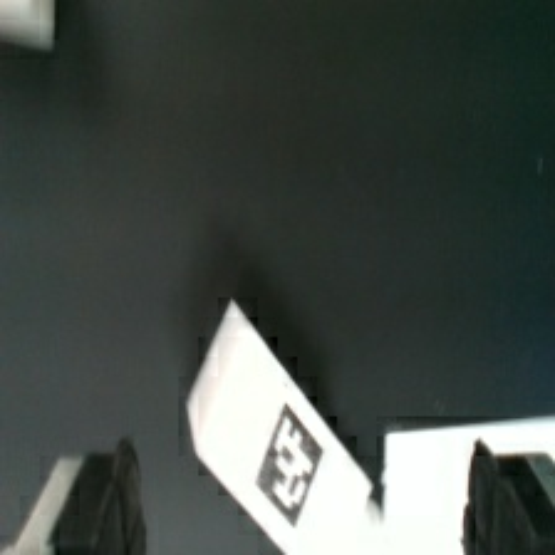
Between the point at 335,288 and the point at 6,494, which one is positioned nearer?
the point at 6,494

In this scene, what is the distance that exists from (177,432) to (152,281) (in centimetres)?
3.6

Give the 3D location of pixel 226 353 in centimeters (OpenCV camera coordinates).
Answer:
(-2.0, 1.6, 14.0)

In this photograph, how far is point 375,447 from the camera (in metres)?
0.19

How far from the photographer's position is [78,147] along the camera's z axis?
141mm

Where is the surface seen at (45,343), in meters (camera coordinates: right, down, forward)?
(-0.085, 0.014, 0.142)

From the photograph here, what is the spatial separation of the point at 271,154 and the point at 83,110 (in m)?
0.07

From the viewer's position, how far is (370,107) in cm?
17.8

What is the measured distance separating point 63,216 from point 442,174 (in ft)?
0.55

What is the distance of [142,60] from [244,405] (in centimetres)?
8.1

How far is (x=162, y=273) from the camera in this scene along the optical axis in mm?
153

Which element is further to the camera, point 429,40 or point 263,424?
point 429,40

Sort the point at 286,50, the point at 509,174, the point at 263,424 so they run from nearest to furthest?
1. the point at 263,424
2. the point at 286,50
3. the point at 509,174

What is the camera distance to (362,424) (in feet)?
0.61

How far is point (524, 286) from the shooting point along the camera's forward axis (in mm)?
215

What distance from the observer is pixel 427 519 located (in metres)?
0.20

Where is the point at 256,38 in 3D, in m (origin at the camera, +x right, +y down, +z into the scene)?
(-0.010, -0.054, 0.159)

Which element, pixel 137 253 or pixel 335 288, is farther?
pixel 335 288

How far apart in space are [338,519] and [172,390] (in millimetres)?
71

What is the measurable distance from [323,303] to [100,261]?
0.09m

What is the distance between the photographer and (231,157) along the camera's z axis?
0.16 metres

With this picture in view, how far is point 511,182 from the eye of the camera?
0.21 meters

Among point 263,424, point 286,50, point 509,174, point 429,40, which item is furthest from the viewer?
point 509,174
